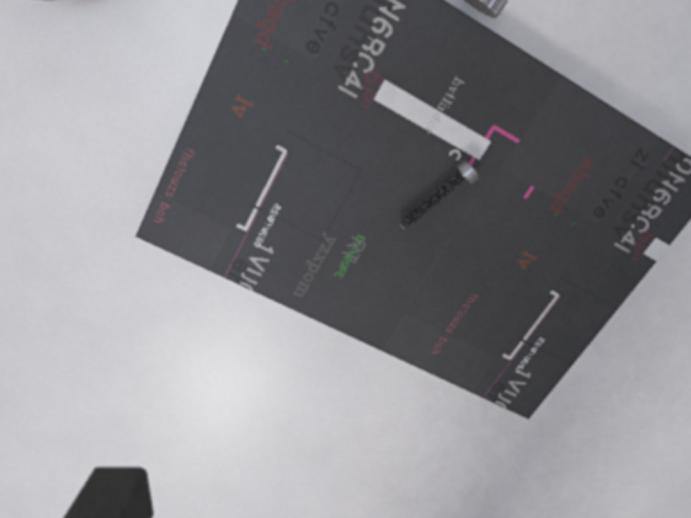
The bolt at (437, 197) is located 0.18 m from the end effector's fingertips.
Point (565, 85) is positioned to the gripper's right.
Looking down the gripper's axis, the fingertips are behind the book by 0.18 m.
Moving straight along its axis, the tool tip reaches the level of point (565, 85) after 0.19 m.
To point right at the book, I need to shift 0.01 m to the left and 0.04 m up.
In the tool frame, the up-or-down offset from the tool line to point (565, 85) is 0.06 m up.
